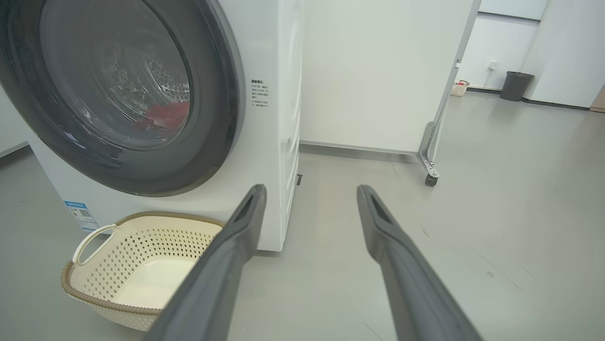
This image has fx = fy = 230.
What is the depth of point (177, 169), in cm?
44.3
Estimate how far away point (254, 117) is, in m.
0.413
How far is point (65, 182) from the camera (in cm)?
52.5
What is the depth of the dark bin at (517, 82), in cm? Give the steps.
True size ≈ 27.4 cm
Edge pixels: (512, 100), (521, 72)
Size in pixels = √((521 - 512)² + (100 - 72)²) = 29 px
Depth = focal length × true size / size in pixels = 230 × 27.4 / 29 = 217.3 cm
